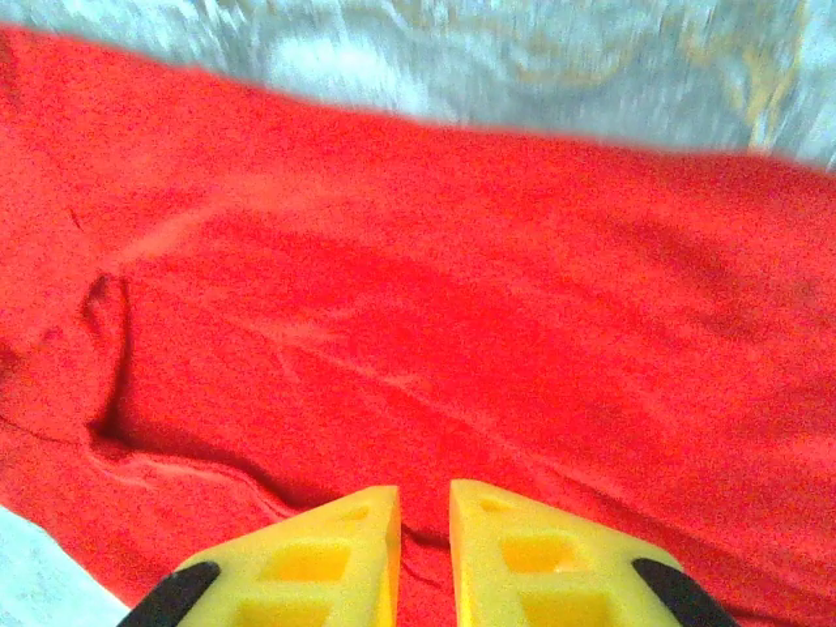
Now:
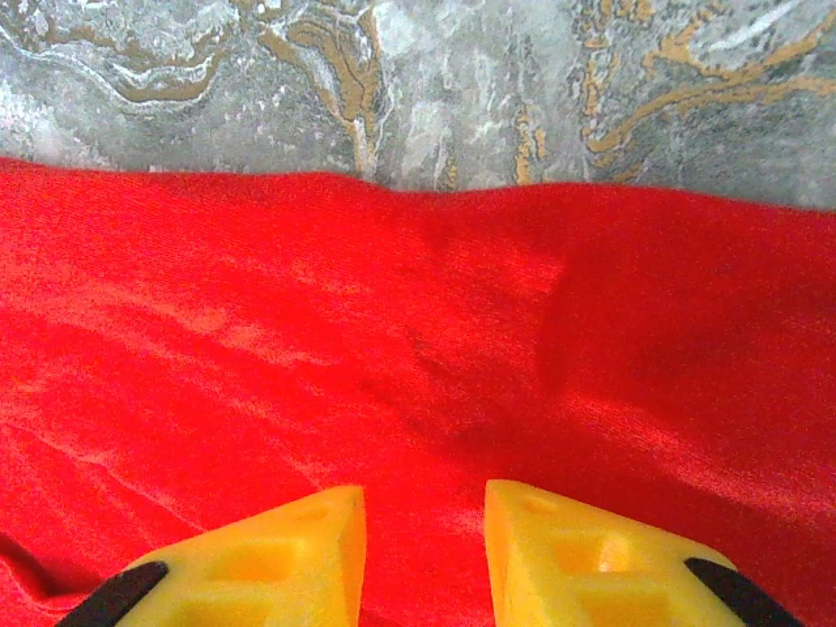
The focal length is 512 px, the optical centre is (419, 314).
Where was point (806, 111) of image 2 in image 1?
out of view
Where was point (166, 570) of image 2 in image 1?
on the gripper
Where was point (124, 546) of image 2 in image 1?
[394, 464]
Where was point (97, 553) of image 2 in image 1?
[356, 470]
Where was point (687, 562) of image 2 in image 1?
on the gripper
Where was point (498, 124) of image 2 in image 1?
out of view
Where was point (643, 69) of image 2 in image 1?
out of view
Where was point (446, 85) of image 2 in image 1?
out of view
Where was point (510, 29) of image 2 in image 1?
out of view
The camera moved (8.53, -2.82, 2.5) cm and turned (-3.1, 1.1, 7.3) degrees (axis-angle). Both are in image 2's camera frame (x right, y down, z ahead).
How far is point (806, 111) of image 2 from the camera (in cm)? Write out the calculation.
Match in image 1: out of view, so can't triangulate
Depth ≈ 6.8 cm
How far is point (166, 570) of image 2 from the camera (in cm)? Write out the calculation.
Match in image 1: it moves with the camera, so can't triangulate
Depth ≈ 6.3 cm
